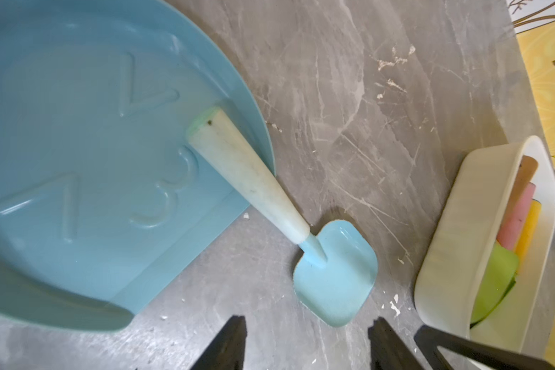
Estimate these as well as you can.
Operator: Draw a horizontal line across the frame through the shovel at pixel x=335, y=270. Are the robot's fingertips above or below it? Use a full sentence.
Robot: In the frame, the robot's fingertips are below the shovel at pixel x=335, y=270.
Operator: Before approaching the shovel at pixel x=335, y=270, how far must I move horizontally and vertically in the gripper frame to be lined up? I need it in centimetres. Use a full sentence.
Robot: Aligning the claw with the shovel at pixel x=335, y=270 in the gripper's own frame takes 3.0 centimetres to the right and 6.4 centimetres down.
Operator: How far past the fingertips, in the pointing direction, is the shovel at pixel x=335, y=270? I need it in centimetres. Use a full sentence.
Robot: The remaining forward travel before the fingers are even with the shovel at pixel x=335, y=270 is 9.9 centimetres.
